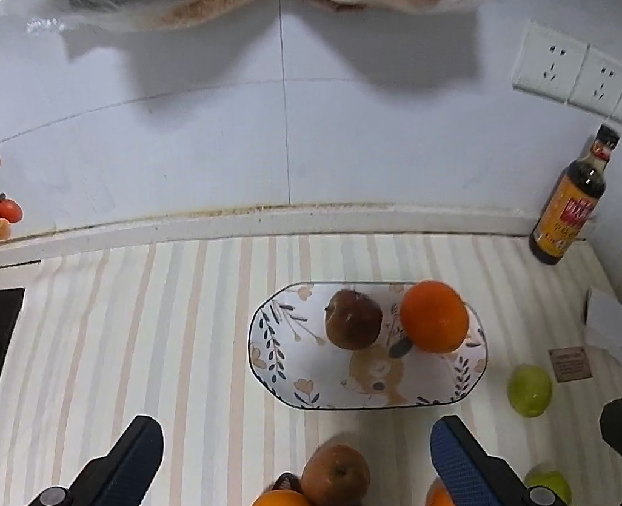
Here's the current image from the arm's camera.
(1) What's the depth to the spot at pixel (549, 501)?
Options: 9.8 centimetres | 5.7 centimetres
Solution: 5.7 centimetres
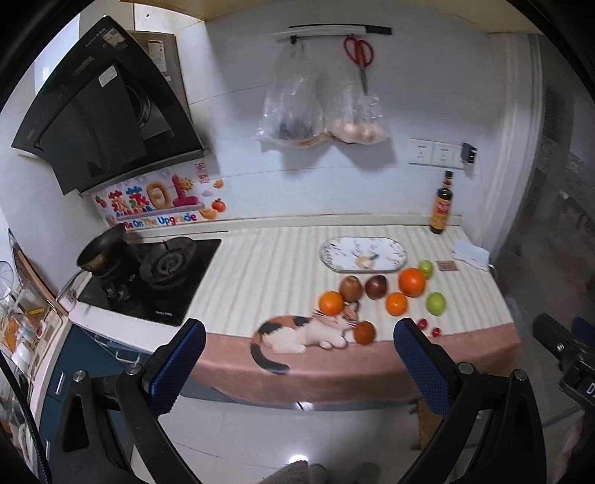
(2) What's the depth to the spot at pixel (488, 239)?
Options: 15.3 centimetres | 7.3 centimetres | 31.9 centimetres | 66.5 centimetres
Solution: 66.5 centimetres
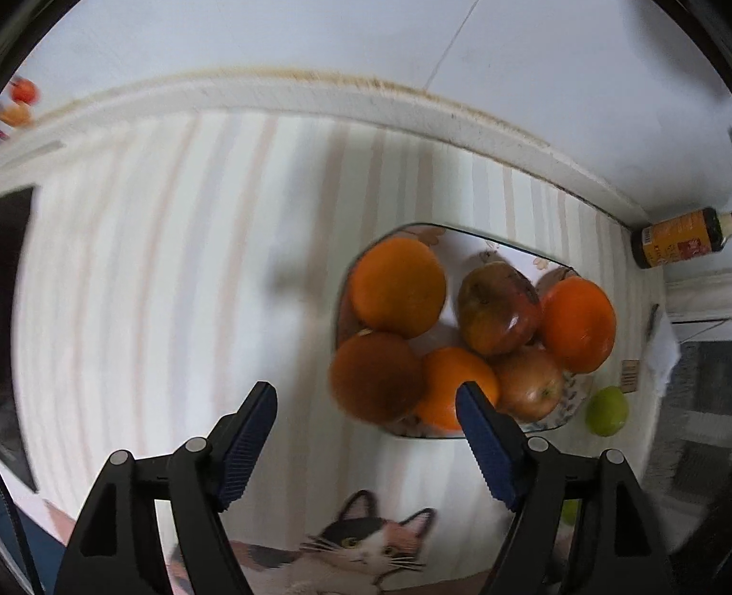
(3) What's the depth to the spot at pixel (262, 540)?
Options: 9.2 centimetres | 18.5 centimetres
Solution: 18.5 centimetres
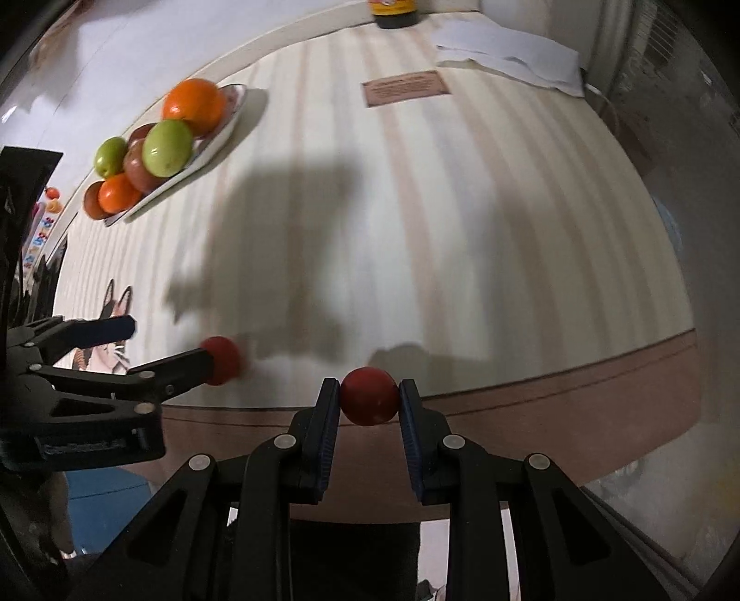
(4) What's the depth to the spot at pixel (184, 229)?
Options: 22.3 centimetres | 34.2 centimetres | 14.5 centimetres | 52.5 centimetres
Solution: 22.3 centimetres
